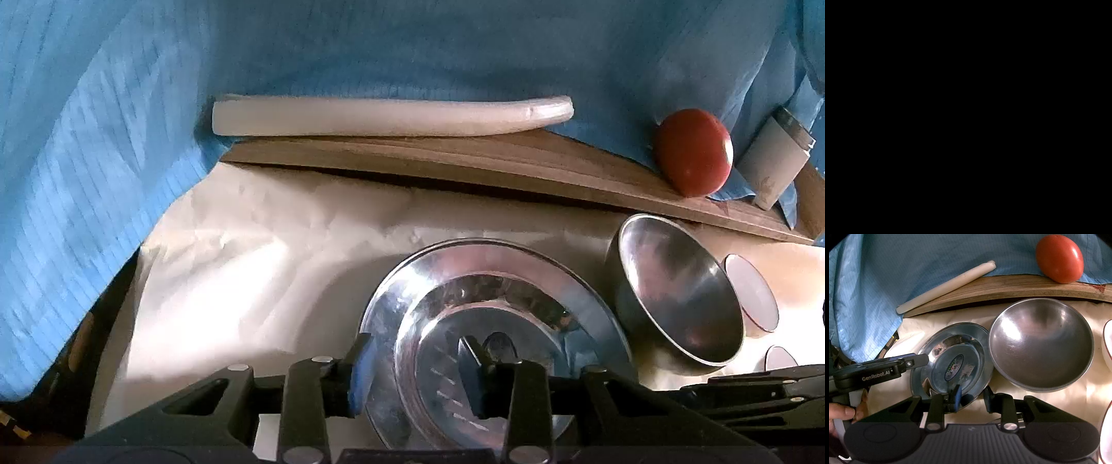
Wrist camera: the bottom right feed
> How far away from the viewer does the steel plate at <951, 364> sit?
The steel plate at <951, 364> sits about 19.8 centimetres away.
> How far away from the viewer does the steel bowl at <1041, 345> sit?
The steel bowl at <1041, 345> sits about 14.4 centimetres away.
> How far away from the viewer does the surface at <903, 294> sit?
The surface at <903, 294> sits about 24.4 centimetres away.
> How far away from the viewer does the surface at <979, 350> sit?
The surface at <979, 350> sits about 17.8 centimetres away.
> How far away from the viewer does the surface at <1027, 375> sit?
The surface at <1027, 375> sits about 12.5 centimetres away.
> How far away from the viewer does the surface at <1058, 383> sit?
The surface at <1058, 383> sits about 10.0 centimetres away.
